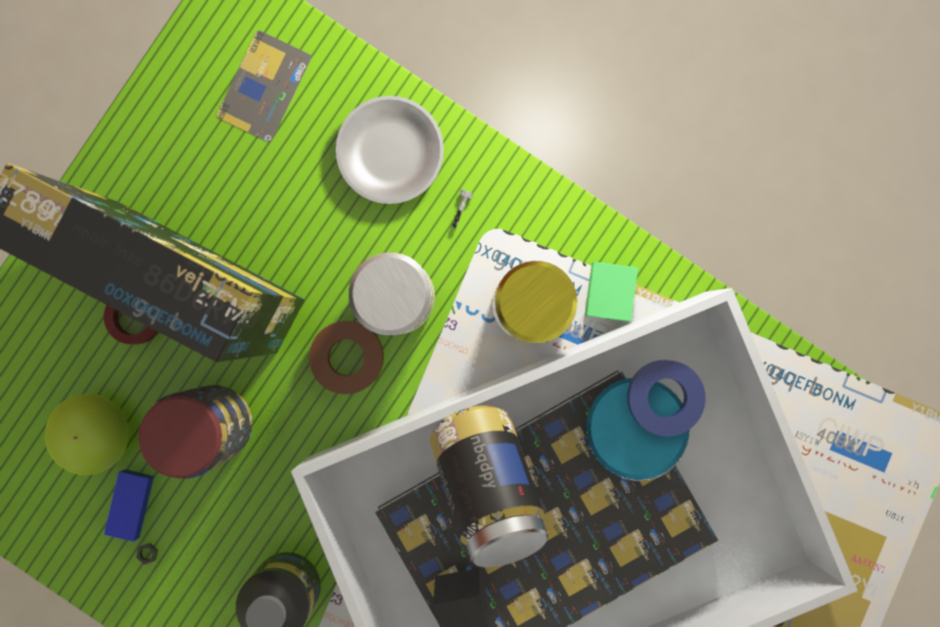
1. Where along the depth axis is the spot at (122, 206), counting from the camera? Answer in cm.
~115.1 cm
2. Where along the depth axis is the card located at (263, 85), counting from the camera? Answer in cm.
~119.3 cm
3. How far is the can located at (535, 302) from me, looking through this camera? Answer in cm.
~107.0 cm
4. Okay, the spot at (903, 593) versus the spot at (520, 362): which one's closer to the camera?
the spot at (520, 362)
